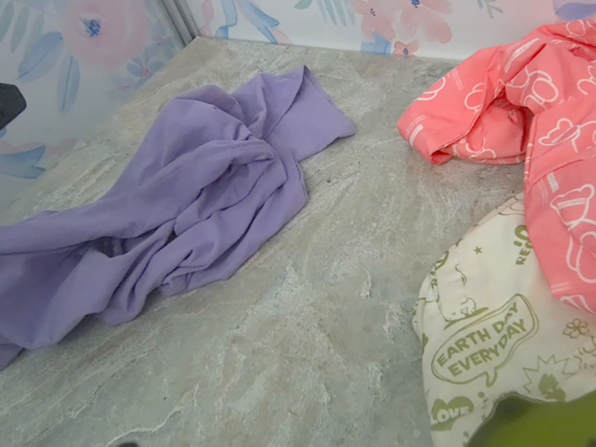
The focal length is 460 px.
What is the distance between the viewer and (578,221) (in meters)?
0.266

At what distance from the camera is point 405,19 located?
59.6 cm

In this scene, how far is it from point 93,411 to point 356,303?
0.762 feet

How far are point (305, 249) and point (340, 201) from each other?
0.206 ft

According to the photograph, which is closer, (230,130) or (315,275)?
(315,275)

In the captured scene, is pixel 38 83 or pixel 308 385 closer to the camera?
pixel 308 385

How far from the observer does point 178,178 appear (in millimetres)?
494

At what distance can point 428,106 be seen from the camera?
45.0 cm

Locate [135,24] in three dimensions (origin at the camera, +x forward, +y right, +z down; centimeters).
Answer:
(80.3, -26.3, -31.1)

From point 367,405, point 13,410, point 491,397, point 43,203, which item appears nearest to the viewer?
point 491,397

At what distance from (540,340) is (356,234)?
0.210m

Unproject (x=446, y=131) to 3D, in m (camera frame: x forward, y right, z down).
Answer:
(0.434, 0.145, -0.084)

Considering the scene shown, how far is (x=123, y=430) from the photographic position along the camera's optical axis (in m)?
0.397

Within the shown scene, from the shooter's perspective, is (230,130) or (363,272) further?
(230,130)

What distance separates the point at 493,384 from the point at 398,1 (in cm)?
48.5

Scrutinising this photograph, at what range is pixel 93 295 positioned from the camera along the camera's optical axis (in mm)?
437

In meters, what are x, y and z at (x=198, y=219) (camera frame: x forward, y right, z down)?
(0.484, -0.096, -0.004)

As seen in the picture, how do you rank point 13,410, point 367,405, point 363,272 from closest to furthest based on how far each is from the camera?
point 367,405
point 363,272
point 13,410

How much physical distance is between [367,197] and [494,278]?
0.178 m

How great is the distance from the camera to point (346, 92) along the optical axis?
593mm

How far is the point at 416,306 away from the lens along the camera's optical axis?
361 mm

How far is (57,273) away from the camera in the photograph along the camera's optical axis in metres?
0.476

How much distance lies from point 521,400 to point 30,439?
15.33 inches
